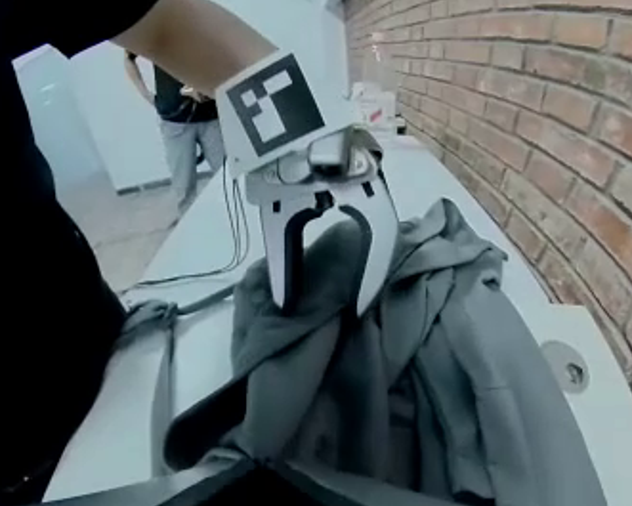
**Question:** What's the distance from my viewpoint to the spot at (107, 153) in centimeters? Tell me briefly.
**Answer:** The camera is separated from the spot at (107, 153) by 276.0 centimeters.

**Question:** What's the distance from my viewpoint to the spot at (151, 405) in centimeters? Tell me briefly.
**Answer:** The camera is separated from the spot at (151, 405) by 21.8 centimeters.

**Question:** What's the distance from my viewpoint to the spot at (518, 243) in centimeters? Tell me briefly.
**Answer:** The camera is separated from the spot at (518, 243) by 53.1 centimeters.

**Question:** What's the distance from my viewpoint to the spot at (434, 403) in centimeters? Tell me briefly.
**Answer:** The camera is separated from the spot at (434, 403) by 21.0 centimeters.

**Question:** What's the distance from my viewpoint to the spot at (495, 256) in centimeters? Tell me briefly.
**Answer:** The camera is separated from the spot at (495, 256) by 38.4 centimeters.

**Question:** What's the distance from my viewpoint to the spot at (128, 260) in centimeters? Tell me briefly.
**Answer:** The camera is separated from the spot at (128, 260) by 187.2 centimeters.

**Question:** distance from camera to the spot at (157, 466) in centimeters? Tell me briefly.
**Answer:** From the viewpoint of this photo, the spot at (157, 466) is 16.7 centimeters away.

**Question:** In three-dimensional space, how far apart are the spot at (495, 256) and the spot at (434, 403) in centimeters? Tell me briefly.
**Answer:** Going straight from the spot at (495, 256) to the spot at (434, 403) covers 25.7 centimeters.

